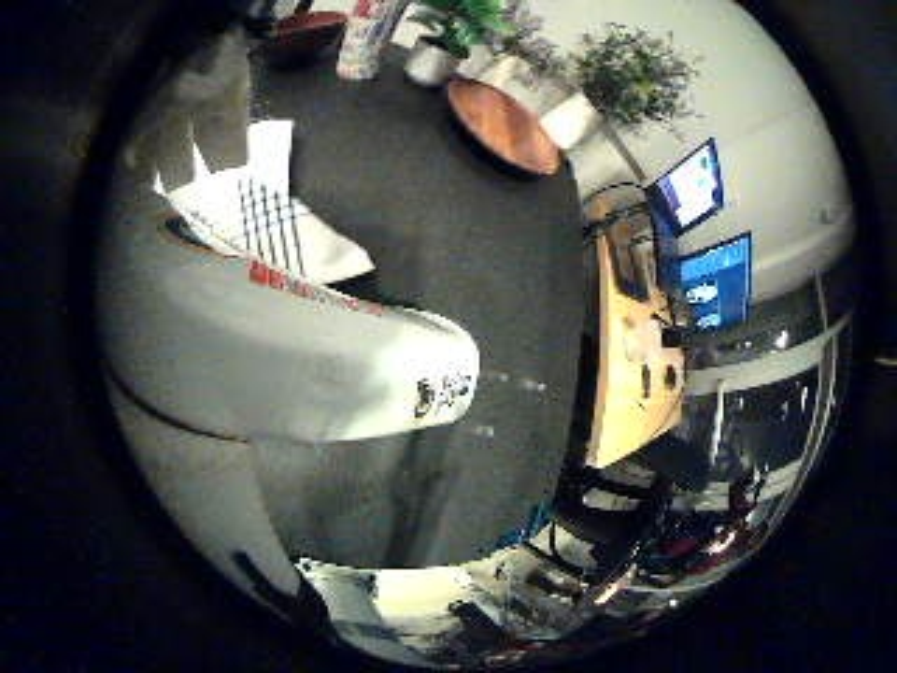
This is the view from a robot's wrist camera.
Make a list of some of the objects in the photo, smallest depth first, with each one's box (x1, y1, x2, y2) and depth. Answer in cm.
brown wooden bowl: [448, 79, 561, 177]; 32.8 cm
white plant pot: [541, 93, 603, 151]; 37.0 cm
wooden desk: [586, 236, 684, 468]; 48.2 cm

